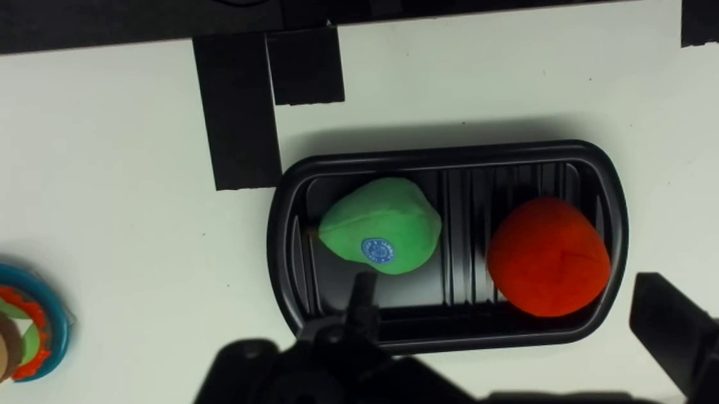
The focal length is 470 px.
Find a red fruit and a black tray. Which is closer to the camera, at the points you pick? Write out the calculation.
Red fruit: pixel (548, 255), depth ≈ 30.1 cm
Black tray: pixel (449, 324), depth ≈ 36.8 cm
Compare the depths: 30.1 < 36.8
Answer: red fruit
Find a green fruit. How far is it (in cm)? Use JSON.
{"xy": [385, 226], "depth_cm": 29.2}
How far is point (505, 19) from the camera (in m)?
0.326
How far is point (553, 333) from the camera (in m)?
0.358
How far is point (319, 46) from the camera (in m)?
0.327
